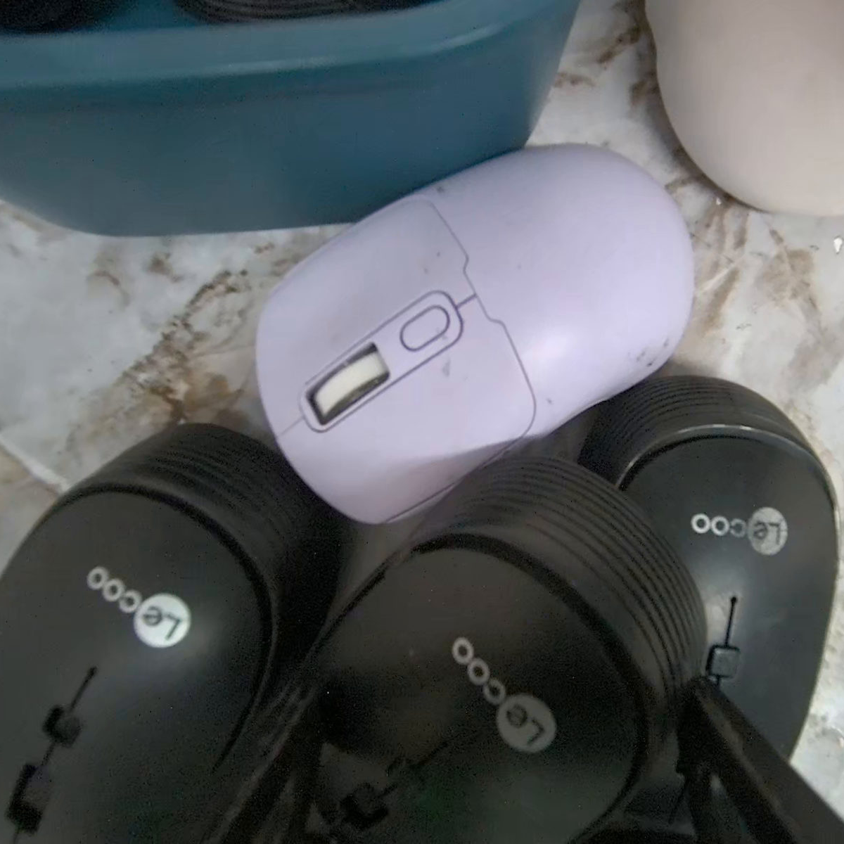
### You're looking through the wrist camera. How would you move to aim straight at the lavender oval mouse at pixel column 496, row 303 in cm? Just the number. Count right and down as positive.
[+0.1, -6.9]

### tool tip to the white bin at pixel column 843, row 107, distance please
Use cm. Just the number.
12.5

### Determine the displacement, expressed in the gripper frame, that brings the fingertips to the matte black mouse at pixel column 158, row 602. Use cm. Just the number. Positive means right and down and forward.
[-6.2, -2.3, +0.4]

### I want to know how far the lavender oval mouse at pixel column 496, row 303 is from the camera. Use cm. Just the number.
9.0

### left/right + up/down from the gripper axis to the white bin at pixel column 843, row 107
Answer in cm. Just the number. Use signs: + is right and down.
[+6.4, -10.0]

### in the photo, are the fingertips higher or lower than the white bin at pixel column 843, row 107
lower

